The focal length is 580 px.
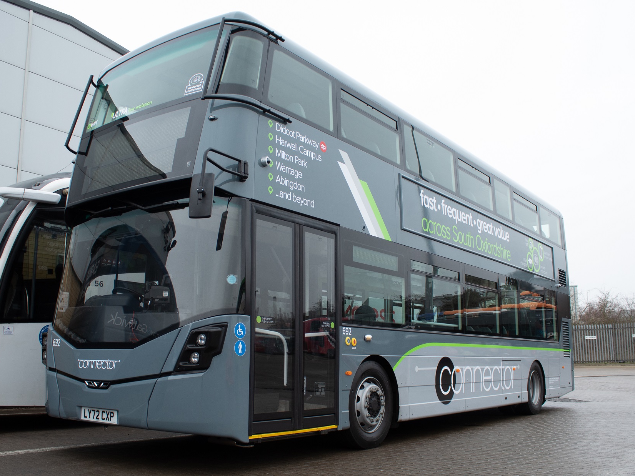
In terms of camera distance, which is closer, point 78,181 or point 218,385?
point 218,385

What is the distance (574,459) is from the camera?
6812 mm

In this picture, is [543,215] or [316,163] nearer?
[316,163]

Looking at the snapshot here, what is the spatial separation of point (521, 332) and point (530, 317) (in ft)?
2.29

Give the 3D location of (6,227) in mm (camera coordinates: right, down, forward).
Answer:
(-4487, -158, 8274)

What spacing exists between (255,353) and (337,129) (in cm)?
324

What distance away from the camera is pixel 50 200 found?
8382mm

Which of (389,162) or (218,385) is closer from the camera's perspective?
(218,385)

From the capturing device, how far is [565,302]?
14.4 meters

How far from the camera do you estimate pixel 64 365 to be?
19.9 feet

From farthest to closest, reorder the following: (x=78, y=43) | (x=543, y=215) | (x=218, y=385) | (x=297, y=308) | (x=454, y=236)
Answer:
1. (x=78, y=43)
2. (x=543, y=215)
3. (x=454, y=236)
4. (x=297, y=308)
5. (x=218, y=385)

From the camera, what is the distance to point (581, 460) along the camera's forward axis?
672cm

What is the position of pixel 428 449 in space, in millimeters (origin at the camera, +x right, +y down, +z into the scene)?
(1433, 2737, 7554)

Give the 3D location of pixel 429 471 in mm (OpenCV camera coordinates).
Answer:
(1151, 2401, 6005)

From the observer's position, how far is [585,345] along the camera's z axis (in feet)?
113

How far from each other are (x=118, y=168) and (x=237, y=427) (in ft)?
9.90

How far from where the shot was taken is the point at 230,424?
205 inches

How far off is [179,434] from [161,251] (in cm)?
419

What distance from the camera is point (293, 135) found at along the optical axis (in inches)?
261

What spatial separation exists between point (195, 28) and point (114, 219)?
2379 millimetres

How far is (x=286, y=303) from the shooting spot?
6072mm

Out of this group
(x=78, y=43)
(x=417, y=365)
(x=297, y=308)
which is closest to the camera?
(x=297, y=308)

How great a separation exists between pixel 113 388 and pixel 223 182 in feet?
7.43
